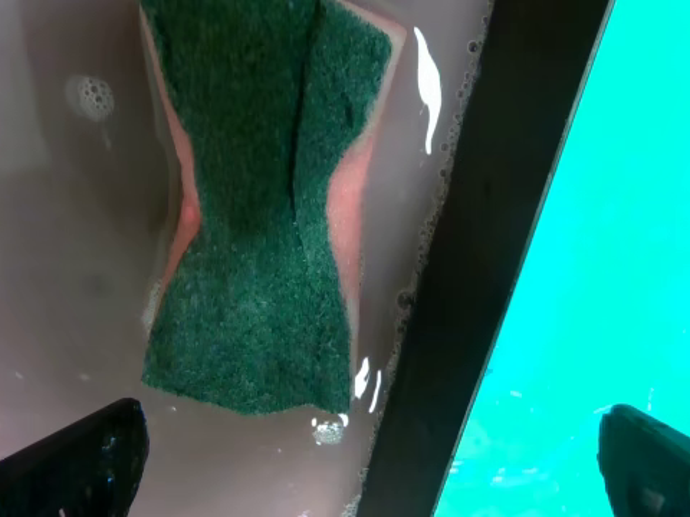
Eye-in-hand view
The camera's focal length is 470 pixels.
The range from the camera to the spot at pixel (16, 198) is 11.9 cm.
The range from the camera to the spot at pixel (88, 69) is 10.9 cm.
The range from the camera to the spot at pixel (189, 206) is 9.6 cm.
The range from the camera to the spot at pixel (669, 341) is 14.2 cm.
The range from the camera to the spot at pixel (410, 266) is 12.8 cm.
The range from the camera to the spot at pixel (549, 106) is 8.3 cm.
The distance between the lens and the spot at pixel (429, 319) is 12.3 cm.
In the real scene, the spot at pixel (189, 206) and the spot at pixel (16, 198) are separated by 5.5 cm, point to point.
